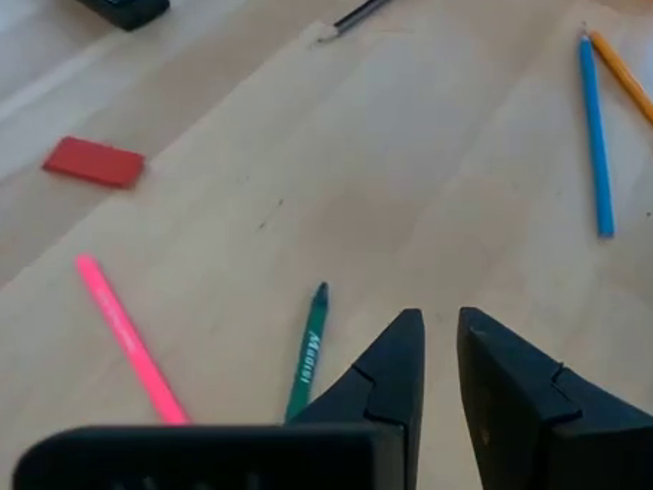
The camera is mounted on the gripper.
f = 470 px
<question>In a photo editor, should I drag the blue pen near (598, 134) right or left to bring it horizontally closer to the pink pen near (131, 340)? Format: JSON</question>
<answer>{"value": "left"}</answer>
<question>From the camera's own point of view, is the flat red eraser near (94, 162) toward its right or left? Format: JSON</question>
<answer>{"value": "left"}</answer>
<question>Moving sideways, through which edge could the flat red eraser near (94, 162) leave the frame only after the longer trip: right or left? Format: JSON</question>
<answer>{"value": "right"}</answer>
<question>Starting at the pink pen near (131, 340) in the picture, which horizontal direction leads toward the blue pen near (598, 134), left or right? Format: JSON</question>
<answer>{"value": "right"}</answer>
